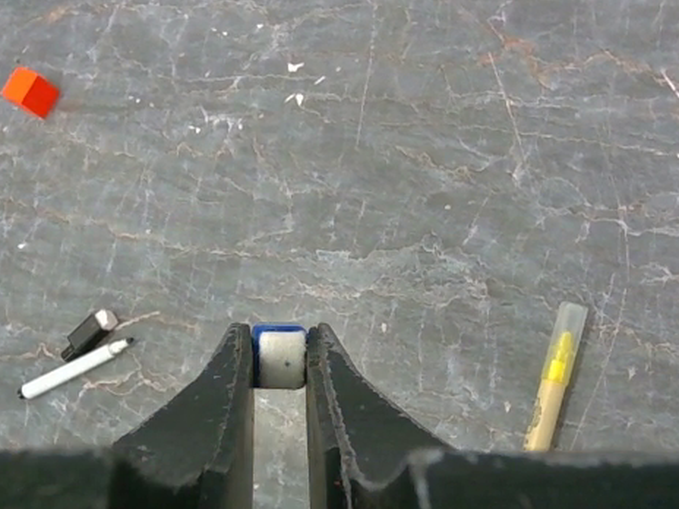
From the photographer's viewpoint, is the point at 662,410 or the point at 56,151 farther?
the point at 56,151

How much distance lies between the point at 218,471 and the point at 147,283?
0.342m

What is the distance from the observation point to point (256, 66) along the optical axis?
0.419 metres

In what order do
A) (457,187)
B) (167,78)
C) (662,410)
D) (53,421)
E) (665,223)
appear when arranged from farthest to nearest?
(167,78), (53,421), (457,187), (665,223), (662,410)

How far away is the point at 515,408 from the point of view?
30.8 cm

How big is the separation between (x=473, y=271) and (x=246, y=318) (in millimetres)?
129

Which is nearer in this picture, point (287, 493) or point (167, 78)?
point (287, 493)

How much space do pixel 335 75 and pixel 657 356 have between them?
0.238 metres

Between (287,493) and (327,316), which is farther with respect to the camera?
(327,316)

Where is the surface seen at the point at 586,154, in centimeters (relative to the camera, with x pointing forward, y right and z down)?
(33.8, 12.7, -5.2)

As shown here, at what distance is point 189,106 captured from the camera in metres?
0.425

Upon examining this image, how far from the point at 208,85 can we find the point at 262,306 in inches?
6.48

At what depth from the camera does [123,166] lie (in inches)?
16.76

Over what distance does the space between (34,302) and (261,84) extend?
21.1 cm

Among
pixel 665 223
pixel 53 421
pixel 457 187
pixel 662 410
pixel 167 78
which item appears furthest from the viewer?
pixel 167 78

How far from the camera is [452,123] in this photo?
36.5 centimetres

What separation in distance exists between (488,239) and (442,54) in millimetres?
119

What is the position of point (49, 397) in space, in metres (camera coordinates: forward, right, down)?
(0.385, -0.184, 0.090)

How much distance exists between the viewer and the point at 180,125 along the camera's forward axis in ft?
1.384

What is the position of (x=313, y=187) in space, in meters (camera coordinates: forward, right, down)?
(0.378, -0.016, -0.039)

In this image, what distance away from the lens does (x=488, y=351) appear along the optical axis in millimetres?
320

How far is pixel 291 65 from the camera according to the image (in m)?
0.411

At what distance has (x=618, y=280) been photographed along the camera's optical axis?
31.4cm
